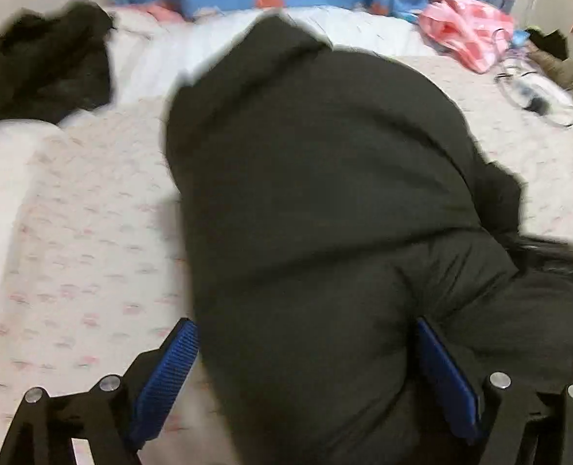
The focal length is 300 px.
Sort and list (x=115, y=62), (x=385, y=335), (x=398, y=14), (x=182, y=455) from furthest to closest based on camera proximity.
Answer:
(x=398, y=14) > (x=115, y=62) > (x=182, y=455) > (x=385, y=335)

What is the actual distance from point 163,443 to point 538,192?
0.566 meters

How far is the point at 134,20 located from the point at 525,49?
1.301 m

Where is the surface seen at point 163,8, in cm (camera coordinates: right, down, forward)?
(-40.3, -71.8, 70.3)

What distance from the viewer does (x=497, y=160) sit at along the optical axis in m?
0.389

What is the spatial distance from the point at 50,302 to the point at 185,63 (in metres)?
0.560

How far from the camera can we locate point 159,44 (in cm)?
61.4

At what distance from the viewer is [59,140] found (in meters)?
0.400

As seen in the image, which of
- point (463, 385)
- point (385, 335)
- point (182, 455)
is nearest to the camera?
point (463, 385)

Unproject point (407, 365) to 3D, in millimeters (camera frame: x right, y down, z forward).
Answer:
(46, 51, 101)

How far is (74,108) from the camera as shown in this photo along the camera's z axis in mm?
465

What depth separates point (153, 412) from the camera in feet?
0.229

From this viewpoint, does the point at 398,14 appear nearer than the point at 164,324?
No

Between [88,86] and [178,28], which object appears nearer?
[88,86]

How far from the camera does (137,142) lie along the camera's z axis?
1.343ft

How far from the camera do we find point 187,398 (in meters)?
0.193

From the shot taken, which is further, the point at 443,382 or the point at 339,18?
the point at 339,18

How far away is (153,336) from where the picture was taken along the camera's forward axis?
0.750ft

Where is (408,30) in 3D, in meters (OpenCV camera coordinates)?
(0.361, -0.621, 0.709)

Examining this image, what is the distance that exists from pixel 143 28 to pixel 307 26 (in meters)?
0.456

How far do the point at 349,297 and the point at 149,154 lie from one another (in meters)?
0.379

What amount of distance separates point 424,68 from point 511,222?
58.1 cm

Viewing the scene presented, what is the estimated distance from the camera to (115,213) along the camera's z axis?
31.5 cm
